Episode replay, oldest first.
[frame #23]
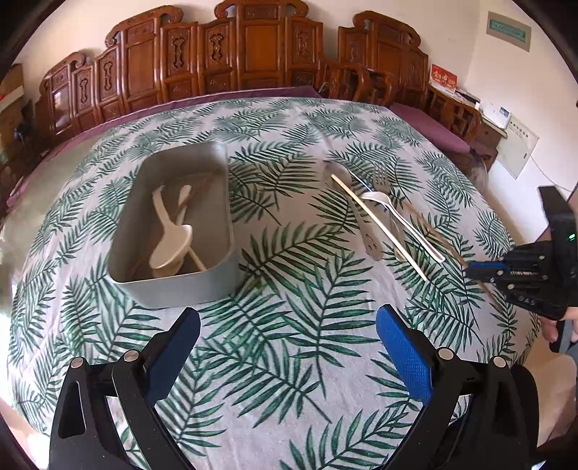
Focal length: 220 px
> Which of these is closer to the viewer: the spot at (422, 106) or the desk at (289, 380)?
The desk at (289, 380).
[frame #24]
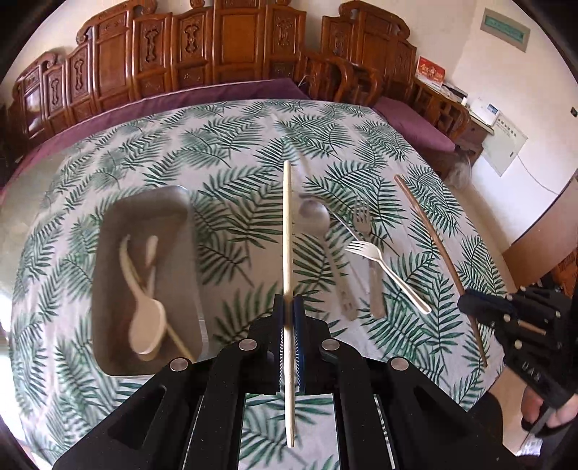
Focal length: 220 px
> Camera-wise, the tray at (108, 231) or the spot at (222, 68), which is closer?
The tray at (108, 231).
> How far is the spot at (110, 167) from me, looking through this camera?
Around 32.2 centimetres.
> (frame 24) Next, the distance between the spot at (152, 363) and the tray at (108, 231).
Around 16.4 centimetres.
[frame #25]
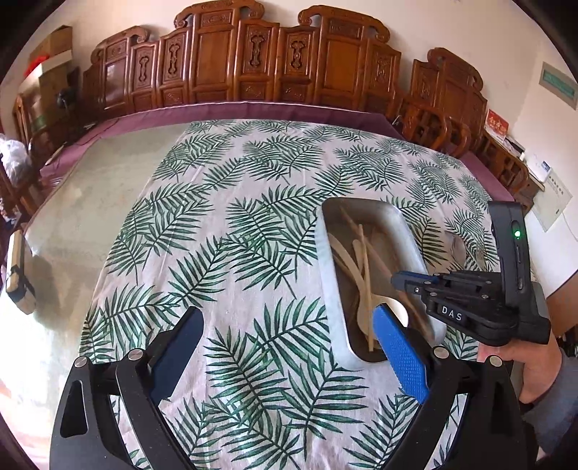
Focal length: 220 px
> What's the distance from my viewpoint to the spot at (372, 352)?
Around 21.2 centimetres.
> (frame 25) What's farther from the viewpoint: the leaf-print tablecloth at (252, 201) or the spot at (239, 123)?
The spot at (239, 123).
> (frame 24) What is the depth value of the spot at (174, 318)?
Around 20.8 centimetres.
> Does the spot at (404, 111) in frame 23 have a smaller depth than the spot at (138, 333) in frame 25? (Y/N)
N.
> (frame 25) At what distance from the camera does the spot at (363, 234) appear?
Around 32.0 centimetres.
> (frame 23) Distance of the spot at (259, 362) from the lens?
Around 16.6 centimetres.
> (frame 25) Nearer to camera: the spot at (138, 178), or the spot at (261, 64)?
The spot at (138, 178).
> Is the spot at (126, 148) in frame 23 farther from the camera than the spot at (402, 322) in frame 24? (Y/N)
Y.
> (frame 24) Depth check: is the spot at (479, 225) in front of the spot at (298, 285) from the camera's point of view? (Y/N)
N.
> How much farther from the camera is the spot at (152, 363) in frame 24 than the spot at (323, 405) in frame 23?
2.9 centimetres.
